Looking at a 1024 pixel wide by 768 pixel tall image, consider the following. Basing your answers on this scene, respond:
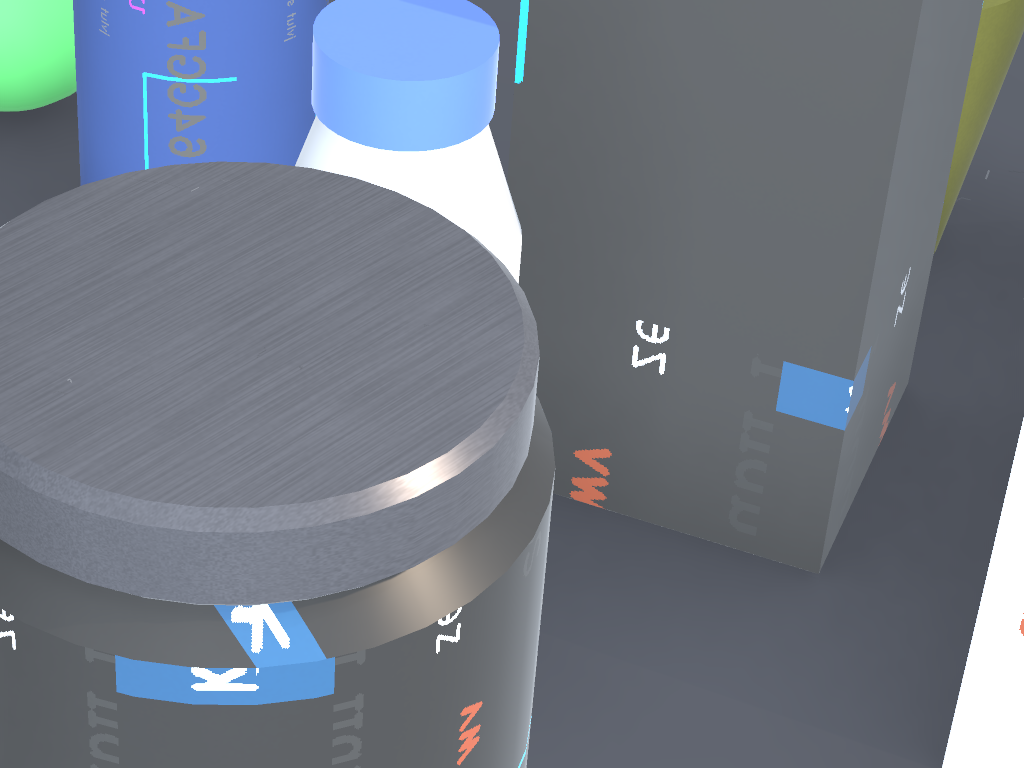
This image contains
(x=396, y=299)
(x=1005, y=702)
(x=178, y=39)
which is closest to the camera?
(x=396, y=299)

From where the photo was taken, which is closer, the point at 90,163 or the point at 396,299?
the point at 396,299

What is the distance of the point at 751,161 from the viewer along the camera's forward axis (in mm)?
466

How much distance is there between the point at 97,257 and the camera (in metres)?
0.34

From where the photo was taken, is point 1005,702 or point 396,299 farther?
point 1005,702

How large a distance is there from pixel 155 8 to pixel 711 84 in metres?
0.12

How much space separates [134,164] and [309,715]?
10.02 inches

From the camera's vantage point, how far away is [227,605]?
0.31 meters

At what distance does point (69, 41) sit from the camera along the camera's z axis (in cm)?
60.0

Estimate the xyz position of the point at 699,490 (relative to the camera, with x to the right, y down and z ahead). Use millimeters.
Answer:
(37, 21, 513)

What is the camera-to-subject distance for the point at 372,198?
0.35 metres

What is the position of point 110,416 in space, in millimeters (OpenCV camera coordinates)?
(-47, 4, 309)

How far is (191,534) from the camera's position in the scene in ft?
0.98

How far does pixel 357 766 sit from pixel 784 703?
0.583 feet

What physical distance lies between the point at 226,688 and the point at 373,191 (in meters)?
0.08

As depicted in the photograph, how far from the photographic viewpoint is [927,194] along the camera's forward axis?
1.669 feet

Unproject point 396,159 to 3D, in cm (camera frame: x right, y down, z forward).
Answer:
(-1.8, -3.6, 42.0)

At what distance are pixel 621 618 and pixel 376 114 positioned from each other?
13.0cm

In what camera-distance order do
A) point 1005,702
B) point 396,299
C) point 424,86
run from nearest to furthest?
point 396,299
point 424,86
point 1005,702

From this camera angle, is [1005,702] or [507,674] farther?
[1005,702]

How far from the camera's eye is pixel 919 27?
17.34 inches

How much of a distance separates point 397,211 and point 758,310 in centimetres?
14.9

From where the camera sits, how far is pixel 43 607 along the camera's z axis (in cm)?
30.9
